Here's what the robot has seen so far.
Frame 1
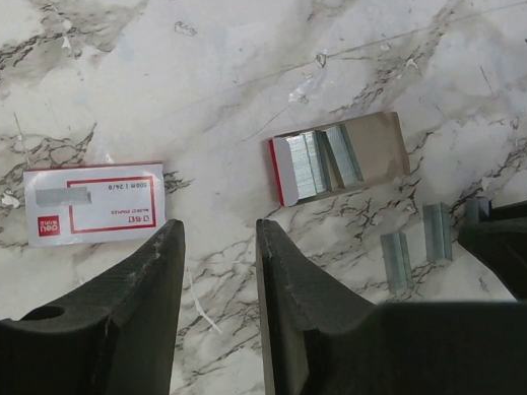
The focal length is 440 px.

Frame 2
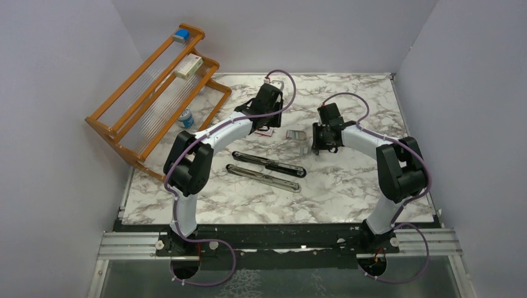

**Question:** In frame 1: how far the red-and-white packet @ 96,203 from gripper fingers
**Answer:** 100 millimeters

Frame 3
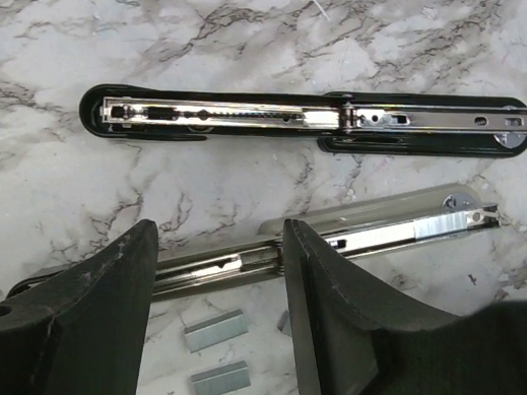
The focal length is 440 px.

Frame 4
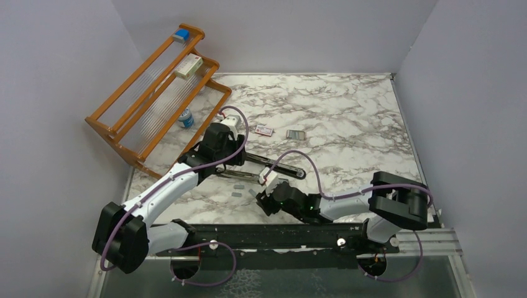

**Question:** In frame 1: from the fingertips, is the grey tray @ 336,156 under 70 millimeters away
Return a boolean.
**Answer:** False

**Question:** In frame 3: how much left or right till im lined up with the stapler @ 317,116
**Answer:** 49 millimeters right

